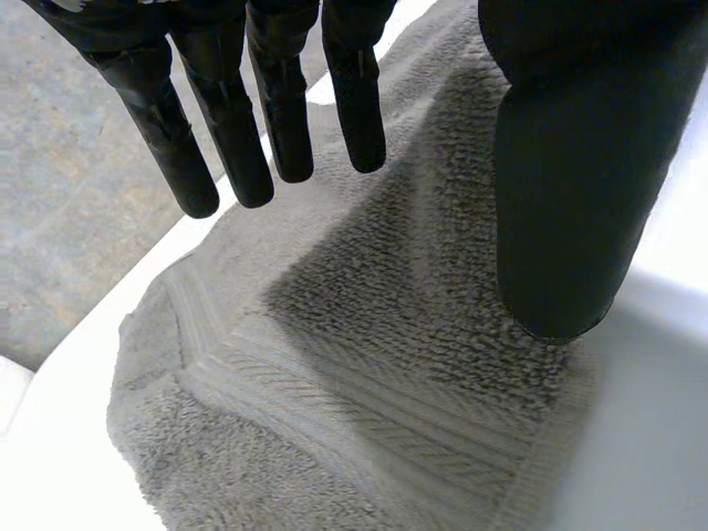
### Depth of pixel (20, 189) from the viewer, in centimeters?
54.9 cm.

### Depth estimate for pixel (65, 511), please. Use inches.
9.8 in.

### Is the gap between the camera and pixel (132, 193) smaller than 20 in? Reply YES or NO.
NO.

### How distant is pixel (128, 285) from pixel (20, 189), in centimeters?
18.2 cm.

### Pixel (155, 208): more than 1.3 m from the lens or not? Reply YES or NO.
NO.

